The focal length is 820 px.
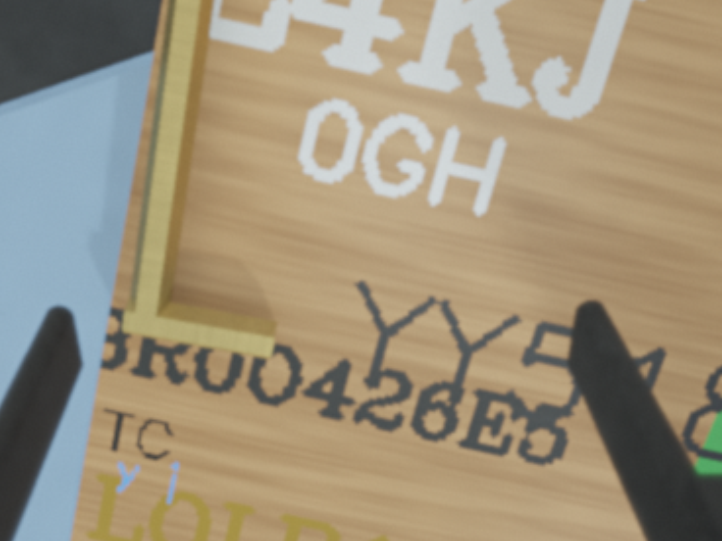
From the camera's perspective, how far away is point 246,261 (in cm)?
16.9

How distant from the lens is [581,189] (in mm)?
167

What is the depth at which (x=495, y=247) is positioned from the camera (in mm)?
170

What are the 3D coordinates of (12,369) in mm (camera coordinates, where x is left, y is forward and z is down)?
(76, 174, 22)

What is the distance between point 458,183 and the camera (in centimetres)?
16.6

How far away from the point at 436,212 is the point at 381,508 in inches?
2.73

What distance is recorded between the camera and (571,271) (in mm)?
173

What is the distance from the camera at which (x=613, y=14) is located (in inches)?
6.18

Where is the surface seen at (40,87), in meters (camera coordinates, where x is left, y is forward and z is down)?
(0.420, 1.033, -0.240)

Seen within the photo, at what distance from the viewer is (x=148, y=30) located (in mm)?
1018

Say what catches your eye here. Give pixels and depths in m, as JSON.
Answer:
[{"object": "hex key", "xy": [175, 169], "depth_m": 0.154}]

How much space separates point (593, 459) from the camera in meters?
0.187
